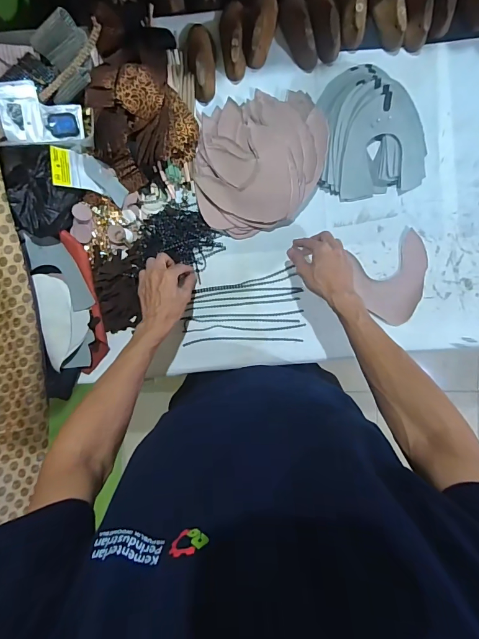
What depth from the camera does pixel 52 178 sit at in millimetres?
596

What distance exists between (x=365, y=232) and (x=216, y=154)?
1.045ft

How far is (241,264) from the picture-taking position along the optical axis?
0.692m

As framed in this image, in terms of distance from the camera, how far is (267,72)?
66.3 cm

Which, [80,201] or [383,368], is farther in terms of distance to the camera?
[80,201]

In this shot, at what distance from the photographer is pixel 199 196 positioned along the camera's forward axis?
664mm

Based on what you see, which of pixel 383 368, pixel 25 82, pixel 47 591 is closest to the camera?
pixel 47 591

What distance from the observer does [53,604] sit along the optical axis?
0.743 feet

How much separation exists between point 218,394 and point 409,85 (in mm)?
672

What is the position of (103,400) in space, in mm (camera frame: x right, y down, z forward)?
(-168, 99, 438)

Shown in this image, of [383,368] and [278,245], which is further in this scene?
[278,245]

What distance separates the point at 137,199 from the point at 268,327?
35.3cm

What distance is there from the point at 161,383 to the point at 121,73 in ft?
3.590

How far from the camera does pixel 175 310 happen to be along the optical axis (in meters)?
0.584

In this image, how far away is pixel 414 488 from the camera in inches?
13.06

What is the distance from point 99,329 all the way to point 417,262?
623 millimetres

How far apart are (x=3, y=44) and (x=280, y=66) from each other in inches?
19.95

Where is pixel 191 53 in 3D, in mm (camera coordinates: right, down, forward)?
(-89, -491, 630)

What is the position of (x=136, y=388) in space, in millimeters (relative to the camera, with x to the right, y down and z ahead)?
(-144, 94, 493)

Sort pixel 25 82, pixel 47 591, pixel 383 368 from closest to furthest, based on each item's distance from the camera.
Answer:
1. pixel 47 591
2. pixel 383 368
3. pixel 25 82

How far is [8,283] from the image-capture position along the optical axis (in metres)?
0.619

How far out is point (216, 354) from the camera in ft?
2.308
